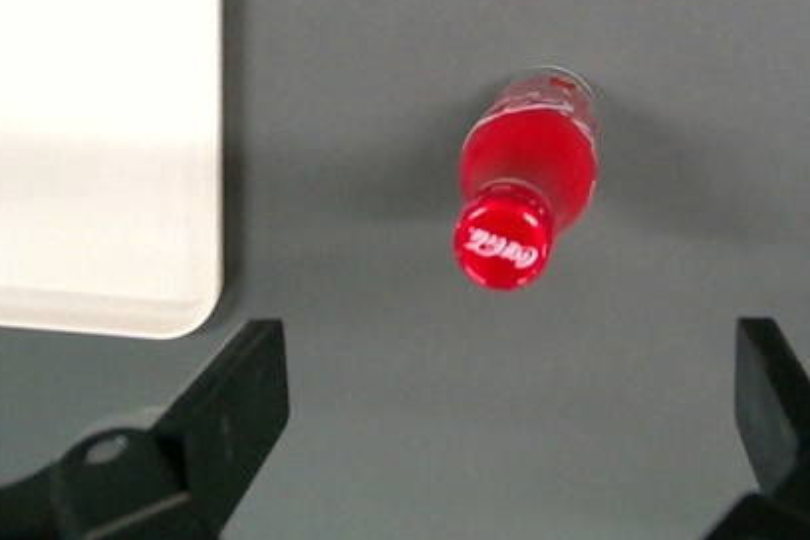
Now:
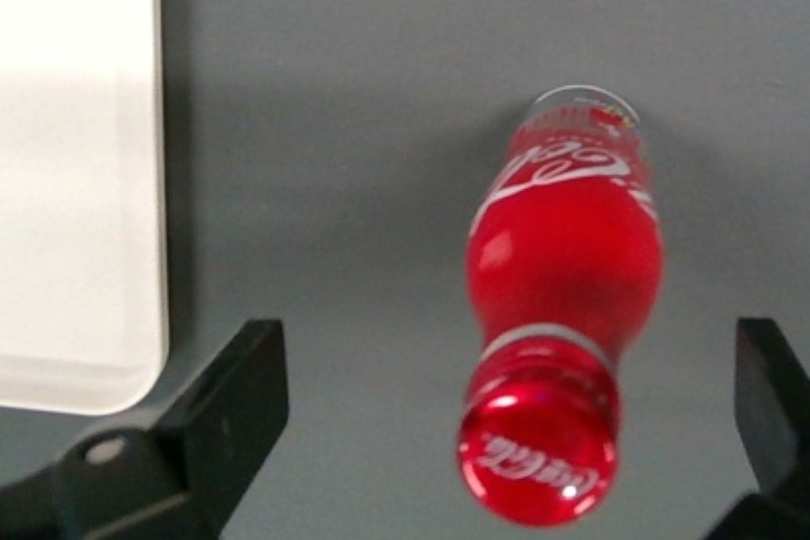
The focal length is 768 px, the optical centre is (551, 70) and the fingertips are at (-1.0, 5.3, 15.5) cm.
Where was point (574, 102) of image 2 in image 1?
[539, 74]
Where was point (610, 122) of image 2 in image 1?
[565, 86]
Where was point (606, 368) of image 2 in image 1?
[550, 210]
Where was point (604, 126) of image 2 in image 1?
[560, 88]
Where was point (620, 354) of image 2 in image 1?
[560, 215]
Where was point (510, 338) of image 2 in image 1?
[487, 185]
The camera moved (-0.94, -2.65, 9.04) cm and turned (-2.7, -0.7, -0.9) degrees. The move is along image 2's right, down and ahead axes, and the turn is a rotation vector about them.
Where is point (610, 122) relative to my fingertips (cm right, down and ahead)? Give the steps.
In image 1: (565, 86)
Lens distortion: small
Without the rotation = (565, 86) rotated by (2.7, 0.7, 0.9) degrees = (574, 50)
Parallax in y = 50 − 122 = -72 px
Pixels from centre = 50 − 70 = -20 px
Depth = (focal length × move down − pixels from centre × move ahead) / parallax = (768 × (-2.65) − (-20) × 9.04) / (-72) = (-2035.2 − (-180.8)) / (-72) = -1854.4 / (-72) = 25.8 cm
Right of the camera = (x − centre x) × depth / focal length = (610 − 551) × 25.8 / 768 = 2.0 cm
Down from the camera = (y − centre y) × depth / focal length = (122 − 70) × 25.8 / 768 = 1.7 cm
Offset = (right, down, depth) − fingertips = (2.0, 1.7, 25.8) − (-1.0, 5.3, 15.5) = (3.0, -3.6, 10.3) cm
Between the fingers? no
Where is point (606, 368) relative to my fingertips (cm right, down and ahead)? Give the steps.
In image 1: (550, 210)
Lens distortion: small
Without the rotation = (550, 210) rotated by (2.7, 0.7, 0.9) degrees = (557, 173)
Parallax in y = 173 − 368 = -195 px
Pixels from centre = 173 − 70 = 103 px
Depth = (focal length × move down − pixels from centre × move ahead) / parallax = (768 × (-2.65) − 103 × 9.04) / (-195) = (-2035.2 − 931.12) / (-195) = -2966.32 / (-195) = 15.2 cm
Right of the camera = (x − centre x) × depth / focal length = (606 − 551) × 15.2 / 768 = 1.1 cm
Down from the camera = (y − centre y) × depth / focal length = (368 − 70) × 15.2 / 768 = 5.9 cm
Offset = (right, down, depth) − fingertips = (1.1, 5.9, 15.2) − (-1.0, 5.3, 15.5) = (2.1, 0.6, -0.3) cm
Between the fingers? maybe
